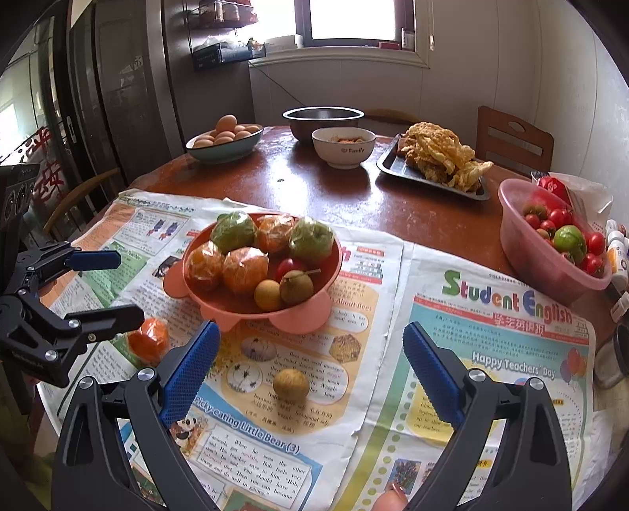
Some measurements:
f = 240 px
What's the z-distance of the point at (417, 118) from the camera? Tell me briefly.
The point at (417, 118) sits about 37.7in away.
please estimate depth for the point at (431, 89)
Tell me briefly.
Roughly 33.5in from the viewpoint.
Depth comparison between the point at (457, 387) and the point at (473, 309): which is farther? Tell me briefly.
The point at (473, 309) lies farther out.
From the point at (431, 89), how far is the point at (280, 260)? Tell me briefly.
About 46.0in apart.
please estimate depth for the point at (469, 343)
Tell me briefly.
That's 6.6in.
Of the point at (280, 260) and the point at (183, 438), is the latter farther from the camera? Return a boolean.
false
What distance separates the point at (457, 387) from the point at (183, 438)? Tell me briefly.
I'd say 7.0in.
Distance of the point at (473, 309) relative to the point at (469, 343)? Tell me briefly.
1.5in or so.
